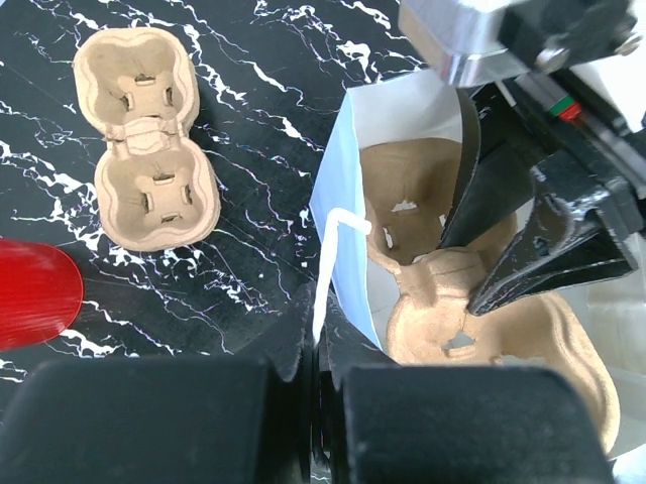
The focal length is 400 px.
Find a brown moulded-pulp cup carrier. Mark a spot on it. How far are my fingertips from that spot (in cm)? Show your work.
Where the fingertips would meet: pixel (319, 296), depth ~ 14.9 cm
Brown moulded-pulp cup carrier: pixel (155, 184), depth ~ 40.8 cm
Ahead = object depth - fingertip depth = 40.8 - 14.9 = 25.9 cm
Right of the fingertips ~ -17.3 cm
Down from the fingertips ~ -8.4 cm
Distance = sqrt(ahead**2 + right**2 + down**2) = sqrt(25.9**2 + (-17.3)**2 + (-8.4)**2) = 32.3 cm
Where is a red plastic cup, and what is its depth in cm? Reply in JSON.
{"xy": [41, 281], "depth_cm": 35.3}
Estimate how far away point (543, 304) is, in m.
0.219
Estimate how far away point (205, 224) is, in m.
0.370
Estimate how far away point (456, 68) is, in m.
0.102
